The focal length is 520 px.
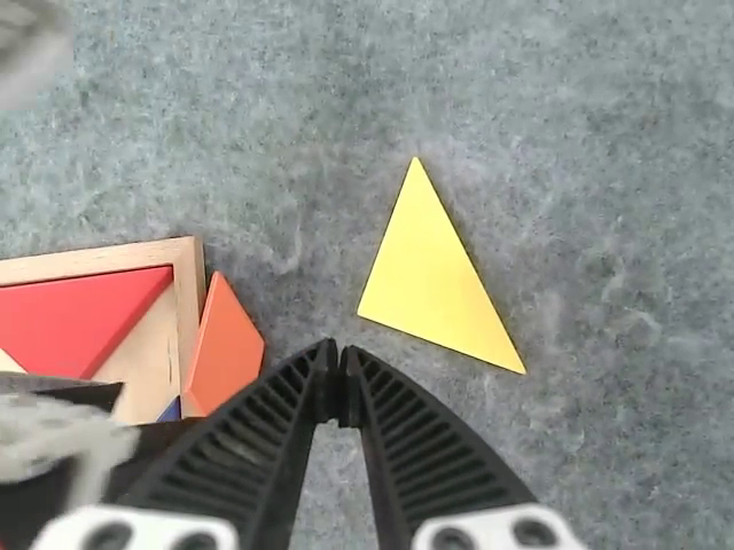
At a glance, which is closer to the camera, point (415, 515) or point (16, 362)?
point (415, 515)

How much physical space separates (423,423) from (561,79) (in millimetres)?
180

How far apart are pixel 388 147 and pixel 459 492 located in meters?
0.167

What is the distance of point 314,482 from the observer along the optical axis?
20.3cm

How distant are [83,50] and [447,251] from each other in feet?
0.647

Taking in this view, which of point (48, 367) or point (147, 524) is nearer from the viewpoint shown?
point (147, 524)

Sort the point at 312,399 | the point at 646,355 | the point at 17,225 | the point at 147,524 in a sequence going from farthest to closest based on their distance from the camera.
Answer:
the point at 17,225 → the point at 646,355 → the point at 312,399 → the point at 147,524

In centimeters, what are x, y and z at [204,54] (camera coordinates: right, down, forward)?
(-8.0, -10.2, 23.9)

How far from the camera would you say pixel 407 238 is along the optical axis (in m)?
0.210

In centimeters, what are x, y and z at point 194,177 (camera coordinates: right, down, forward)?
(-8.1, -4.4, 22.9)

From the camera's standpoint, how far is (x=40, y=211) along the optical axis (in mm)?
233

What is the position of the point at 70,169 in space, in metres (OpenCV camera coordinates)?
(-0.139, -0.048, 0.235)

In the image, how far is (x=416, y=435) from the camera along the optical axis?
0.314ft

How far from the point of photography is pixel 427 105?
0.226 m

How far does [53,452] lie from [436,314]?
0.134m

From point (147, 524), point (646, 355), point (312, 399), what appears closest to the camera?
point (147, 524)

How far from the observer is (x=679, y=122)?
8.51 inches

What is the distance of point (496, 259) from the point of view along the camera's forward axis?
0.692ft

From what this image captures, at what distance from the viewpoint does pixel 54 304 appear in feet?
0.705

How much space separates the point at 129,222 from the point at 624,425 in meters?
0.219

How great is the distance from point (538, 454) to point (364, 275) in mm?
96

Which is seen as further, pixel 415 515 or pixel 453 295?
pixel 453 295

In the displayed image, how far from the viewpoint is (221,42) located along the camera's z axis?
0.240 metres
